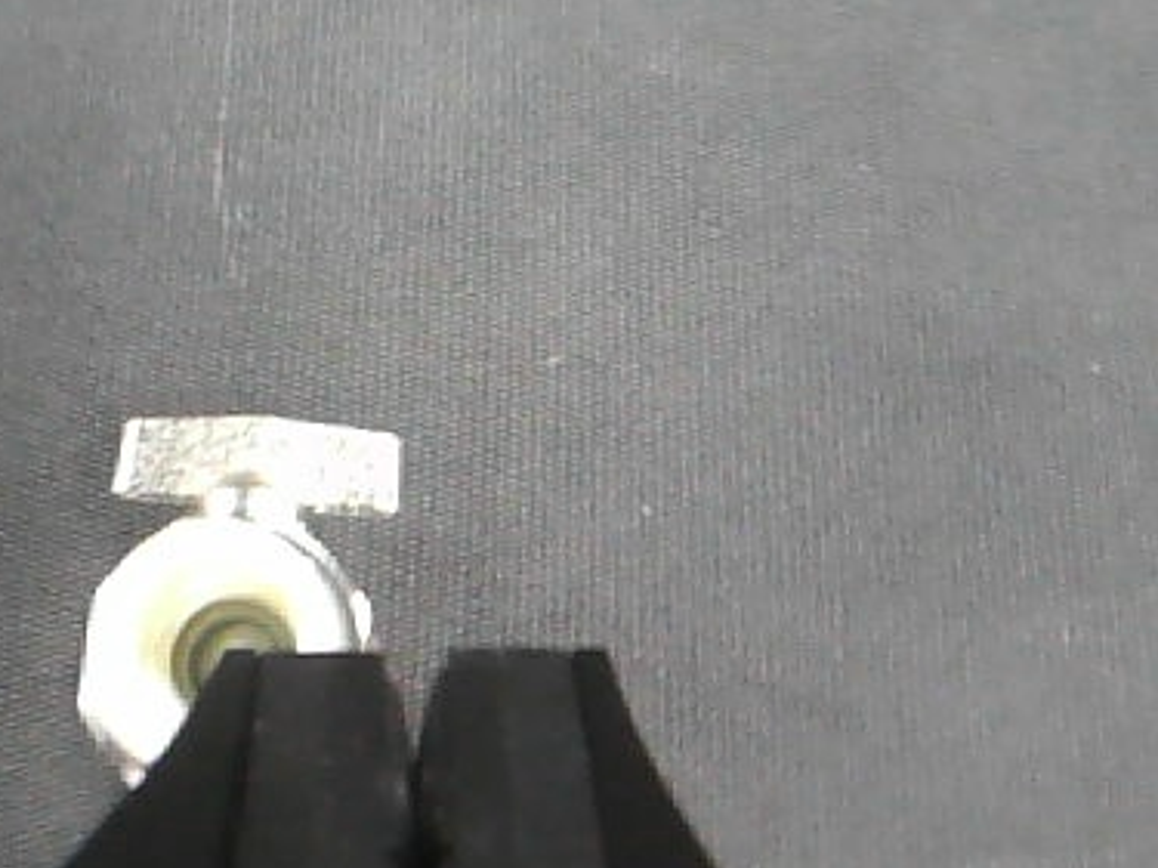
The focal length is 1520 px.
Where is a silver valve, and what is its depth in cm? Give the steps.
Pixel: (233, 579)
Edge pixels: (105, 579), (369, 628)
Span in the image = sqrt((369 - 105)^2 + (628 - 579)^2) = 269 px
Physical span ≈ 3.9 cm
Depth = focal length * physical span / span in the image = 1520 * 3.9 / 269 = 22.0 cm
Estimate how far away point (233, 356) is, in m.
0.315
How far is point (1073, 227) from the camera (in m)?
0.322
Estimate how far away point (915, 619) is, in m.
0.301
